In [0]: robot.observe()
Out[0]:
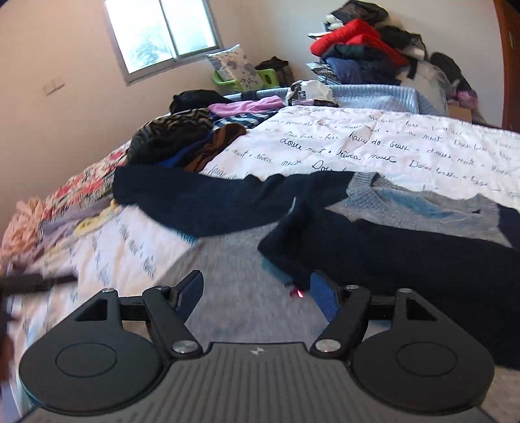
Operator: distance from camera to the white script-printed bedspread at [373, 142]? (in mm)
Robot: 397 mm
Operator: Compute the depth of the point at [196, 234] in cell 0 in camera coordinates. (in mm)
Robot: 316 mm
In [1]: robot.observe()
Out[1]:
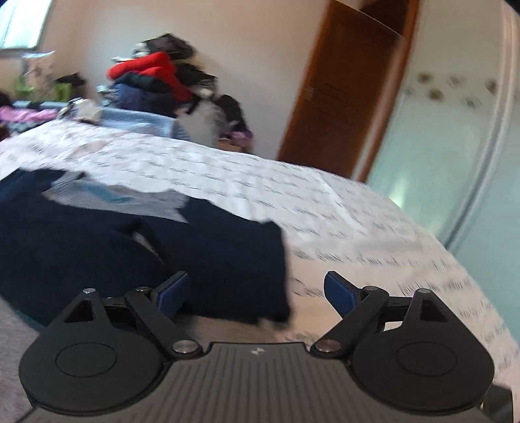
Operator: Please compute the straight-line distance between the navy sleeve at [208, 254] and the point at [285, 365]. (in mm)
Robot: 209 mm
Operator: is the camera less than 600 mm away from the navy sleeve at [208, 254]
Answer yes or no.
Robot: Yes
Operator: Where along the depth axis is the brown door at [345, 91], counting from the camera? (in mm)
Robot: 2228 mm
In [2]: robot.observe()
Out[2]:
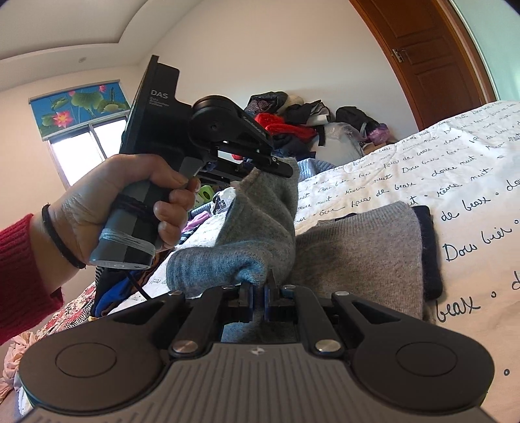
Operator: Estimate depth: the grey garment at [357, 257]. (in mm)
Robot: 244 mm
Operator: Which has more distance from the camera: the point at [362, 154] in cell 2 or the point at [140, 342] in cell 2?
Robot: The point at [362, 154] in cell 2
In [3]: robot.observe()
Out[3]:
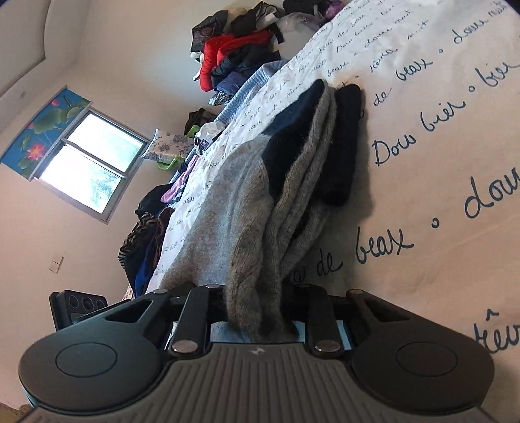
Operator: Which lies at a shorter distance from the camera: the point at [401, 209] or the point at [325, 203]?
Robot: The point at [401, 209]
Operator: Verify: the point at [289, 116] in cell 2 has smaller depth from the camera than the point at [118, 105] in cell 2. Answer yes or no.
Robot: Yes
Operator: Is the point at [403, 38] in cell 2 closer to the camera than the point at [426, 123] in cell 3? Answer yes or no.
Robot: No
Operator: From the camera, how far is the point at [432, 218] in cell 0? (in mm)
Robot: 222 mm
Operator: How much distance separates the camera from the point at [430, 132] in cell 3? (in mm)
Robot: 122 mm
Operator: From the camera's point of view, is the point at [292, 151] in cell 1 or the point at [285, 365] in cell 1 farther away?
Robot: The point at [292, 151] in cell 1
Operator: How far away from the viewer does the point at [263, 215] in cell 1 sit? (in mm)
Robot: 381 mm
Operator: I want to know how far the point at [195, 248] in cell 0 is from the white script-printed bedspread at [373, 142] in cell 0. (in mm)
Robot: 353 mm
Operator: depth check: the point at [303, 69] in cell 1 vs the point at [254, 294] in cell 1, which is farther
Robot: The point at [303, 69] in cell 1
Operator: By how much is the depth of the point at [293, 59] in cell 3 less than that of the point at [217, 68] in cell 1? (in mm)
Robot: 1538 mm
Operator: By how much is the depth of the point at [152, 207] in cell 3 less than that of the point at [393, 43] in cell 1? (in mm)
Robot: 704 mm
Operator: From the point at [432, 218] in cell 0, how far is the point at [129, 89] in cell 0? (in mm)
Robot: 2173 mm
